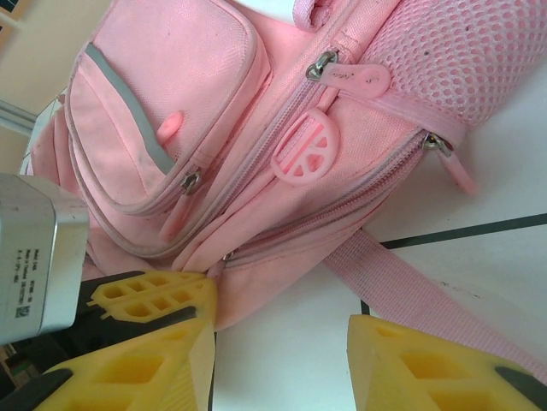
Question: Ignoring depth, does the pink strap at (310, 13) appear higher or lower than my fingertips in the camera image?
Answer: higher

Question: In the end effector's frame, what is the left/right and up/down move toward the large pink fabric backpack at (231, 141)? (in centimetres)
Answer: left by 2.6 cm / up by 2.1 cm

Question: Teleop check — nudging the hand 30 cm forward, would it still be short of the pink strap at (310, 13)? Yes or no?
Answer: no

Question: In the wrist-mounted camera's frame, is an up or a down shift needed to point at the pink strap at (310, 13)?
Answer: up

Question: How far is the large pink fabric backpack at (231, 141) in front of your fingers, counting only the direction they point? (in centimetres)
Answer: 12.1 cm

